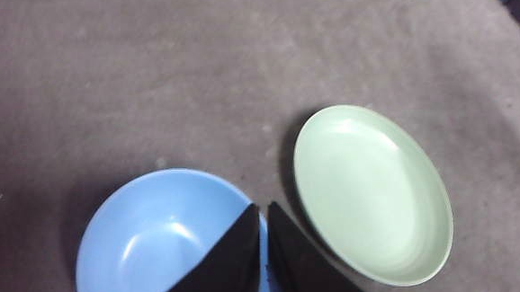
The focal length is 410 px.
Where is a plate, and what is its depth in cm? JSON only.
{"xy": [372, 192], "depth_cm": 45.3}
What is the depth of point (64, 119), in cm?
34.6
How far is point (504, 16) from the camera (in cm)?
92.8
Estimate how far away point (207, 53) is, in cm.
45.8
